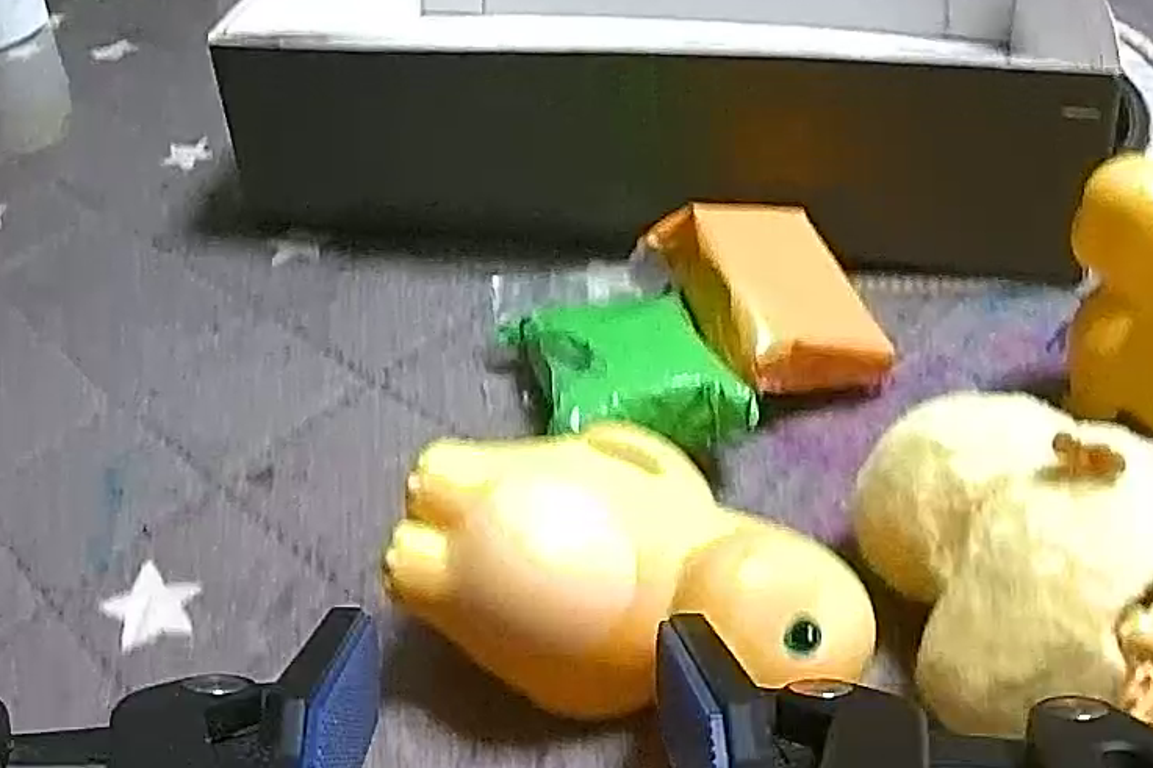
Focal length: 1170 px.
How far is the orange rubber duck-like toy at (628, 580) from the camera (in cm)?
23.1
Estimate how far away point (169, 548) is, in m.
0.281
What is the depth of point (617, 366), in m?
0.277
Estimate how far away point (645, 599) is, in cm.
20.9
